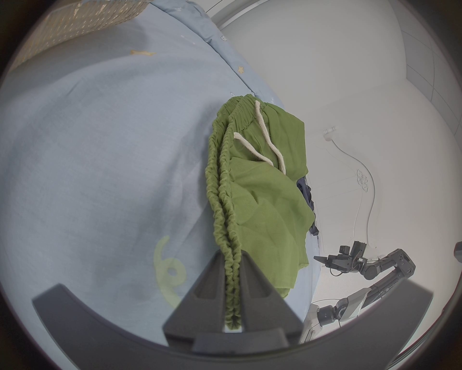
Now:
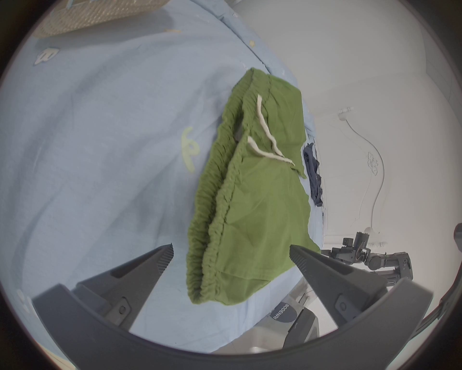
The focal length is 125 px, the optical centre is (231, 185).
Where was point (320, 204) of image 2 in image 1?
[316, 233]
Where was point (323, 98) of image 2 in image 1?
[308, 119]
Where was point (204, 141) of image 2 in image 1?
[190, 253]
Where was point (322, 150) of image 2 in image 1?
[312, 173]
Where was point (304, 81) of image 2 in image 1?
[289, 104]
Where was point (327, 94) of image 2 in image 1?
[311, 115]
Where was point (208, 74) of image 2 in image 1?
[190, 119]
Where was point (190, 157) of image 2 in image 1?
[173, 289]
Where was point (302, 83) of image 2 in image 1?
[287, 106]
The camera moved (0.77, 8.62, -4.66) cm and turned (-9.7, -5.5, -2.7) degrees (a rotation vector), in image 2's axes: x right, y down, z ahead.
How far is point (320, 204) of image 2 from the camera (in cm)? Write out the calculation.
Match in image 1: (316, 233)
Lens distortion: too large to triangulate
Estimated depth ≈ 63.1 cm
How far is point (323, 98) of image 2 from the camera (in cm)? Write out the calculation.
Match in image 1: (308, 119)
Lens distortion: too large to triangulate
Estimated depth ≈ 124.0 cm
